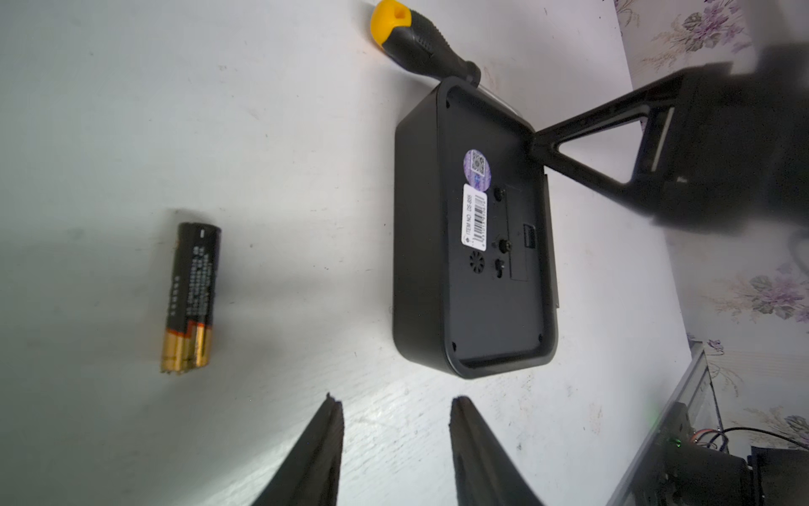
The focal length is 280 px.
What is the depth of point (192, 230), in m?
0.102
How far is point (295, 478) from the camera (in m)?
0.062
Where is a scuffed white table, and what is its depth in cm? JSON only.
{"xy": [262, 130], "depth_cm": 13.2}
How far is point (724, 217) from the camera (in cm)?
10.9
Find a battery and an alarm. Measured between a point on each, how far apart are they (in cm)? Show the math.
Battery: pixel (189, 298), depth ~ 9.9 cm
Alarm: pixel (472, 244), depth ~ 15.0 cm
Difference across the image ~ 11.4 cm
Depth difference = 15.0 - 9.9 = 5.1 cm
Straight-line distance = sqrt(difference across the image**2 + depth difference**2) = sqrt(11.4**2 + 5.1**2) = 12.5 cm
